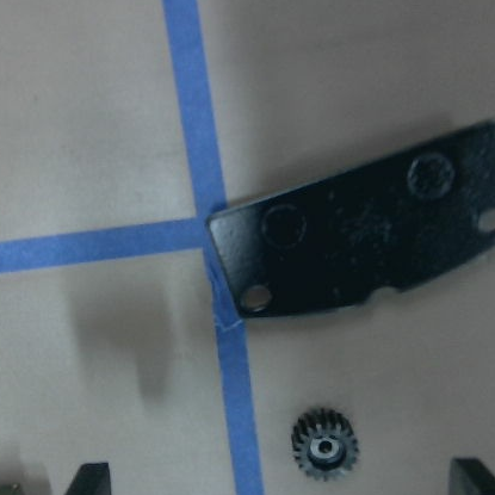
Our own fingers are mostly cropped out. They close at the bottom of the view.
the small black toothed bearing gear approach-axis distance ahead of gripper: 2.6 centimetres.
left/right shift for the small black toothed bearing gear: 1.8 centimetres to the right.
